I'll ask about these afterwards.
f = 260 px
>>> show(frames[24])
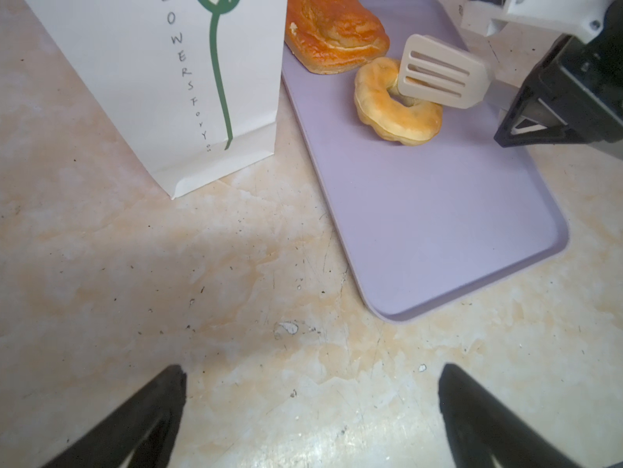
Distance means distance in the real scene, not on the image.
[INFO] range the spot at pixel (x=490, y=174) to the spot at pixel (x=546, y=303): 14.5 centimeters
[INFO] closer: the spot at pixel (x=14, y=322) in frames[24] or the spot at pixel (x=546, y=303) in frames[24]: the spot at pixel (x=14, y=322) in frames[24]
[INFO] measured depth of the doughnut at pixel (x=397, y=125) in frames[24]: 26.3 centimeters
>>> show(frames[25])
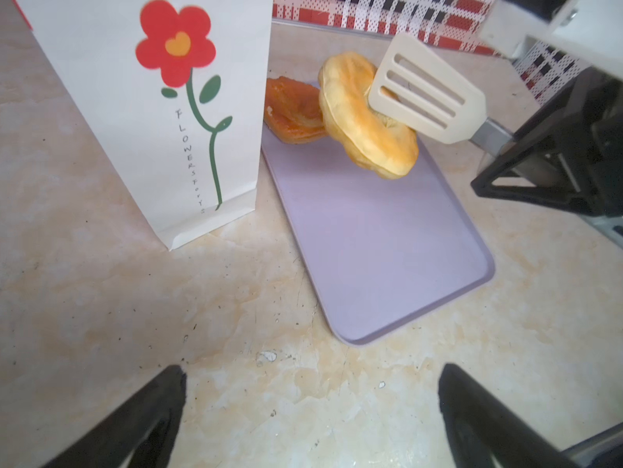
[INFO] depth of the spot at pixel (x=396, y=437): 26.8 centimeters
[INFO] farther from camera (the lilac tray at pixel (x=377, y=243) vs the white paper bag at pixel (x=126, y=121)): the lilac tray
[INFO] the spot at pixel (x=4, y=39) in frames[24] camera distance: 25.3 centimeters
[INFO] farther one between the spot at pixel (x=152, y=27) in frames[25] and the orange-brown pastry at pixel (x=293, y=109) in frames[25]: the orange-brown pastry at pixel (x=293, y=109) in frames[25]
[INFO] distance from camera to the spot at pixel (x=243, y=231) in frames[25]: 31.8 centimeters
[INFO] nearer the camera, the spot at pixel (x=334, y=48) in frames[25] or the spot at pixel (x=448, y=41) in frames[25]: the spot at pixel (x=334, y=48) in frames[25]
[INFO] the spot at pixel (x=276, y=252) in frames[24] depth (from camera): 24.3 centimeters
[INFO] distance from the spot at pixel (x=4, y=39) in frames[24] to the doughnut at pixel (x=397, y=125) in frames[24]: 39.2 centimeters
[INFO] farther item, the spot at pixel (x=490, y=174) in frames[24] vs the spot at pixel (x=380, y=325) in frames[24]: the spot at pixel (x=490, y=174) in frames[24]
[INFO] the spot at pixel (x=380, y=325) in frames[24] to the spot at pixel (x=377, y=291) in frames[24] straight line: 2.8 centimeters
